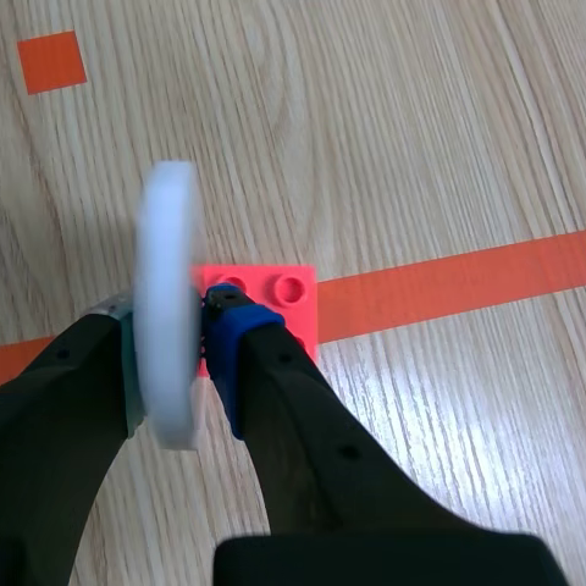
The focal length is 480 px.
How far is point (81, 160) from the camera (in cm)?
16.0
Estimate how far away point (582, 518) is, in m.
0.163
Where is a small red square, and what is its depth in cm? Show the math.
Pixel: (50, 60)
Edge pixels: (22, 68), (80, 55)
Span in the image = √((80 − 22)² + (68 − 55)²) = 59 px
Actual span ≈ 2.0 cm
Depth = focal length × actual span ÷ span in the image = 480 × 2.0 ÷ 59 = 16.3 cm
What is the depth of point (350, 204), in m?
0.171
